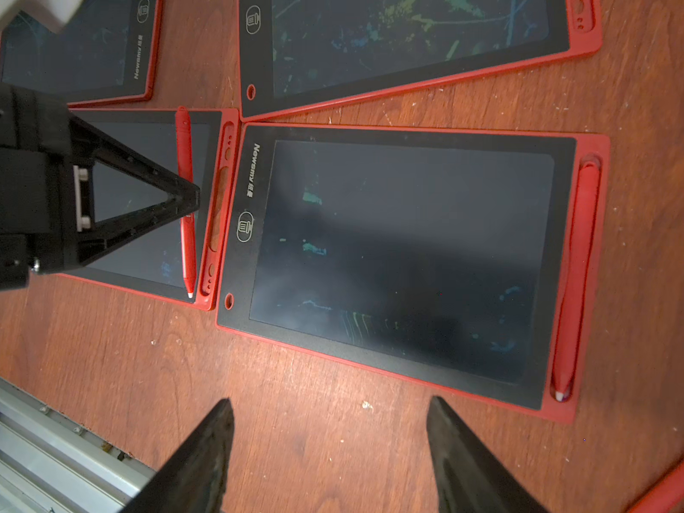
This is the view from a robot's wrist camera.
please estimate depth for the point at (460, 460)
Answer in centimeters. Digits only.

7.4

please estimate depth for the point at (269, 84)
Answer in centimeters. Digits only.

20.5

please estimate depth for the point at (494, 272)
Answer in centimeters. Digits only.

16.7

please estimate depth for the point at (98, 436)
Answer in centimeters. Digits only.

23.2

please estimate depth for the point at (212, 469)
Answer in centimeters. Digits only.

7.9

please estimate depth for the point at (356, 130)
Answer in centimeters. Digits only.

18.9

